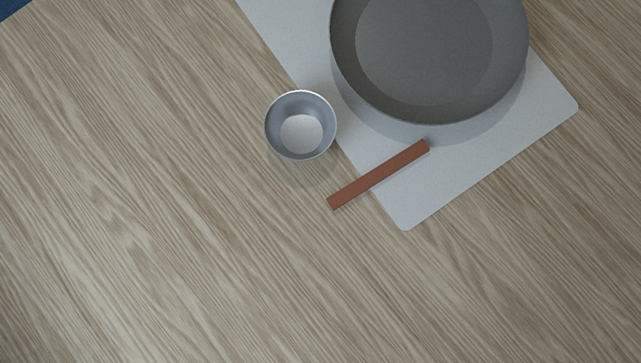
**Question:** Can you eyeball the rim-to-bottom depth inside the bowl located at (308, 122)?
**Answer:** 3.3 cm

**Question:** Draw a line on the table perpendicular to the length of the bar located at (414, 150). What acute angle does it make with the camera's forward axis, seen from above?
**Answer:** 32°

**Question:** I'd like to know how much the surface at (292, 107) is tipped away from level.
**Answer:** 52°

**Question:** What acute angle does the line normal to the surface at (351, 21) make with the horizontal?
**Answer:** 62°

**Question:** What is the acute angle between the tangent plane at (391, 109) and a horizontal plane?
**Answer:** 35°

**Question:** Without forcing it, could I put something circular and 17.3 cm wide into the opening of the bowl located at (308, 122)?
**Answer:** no

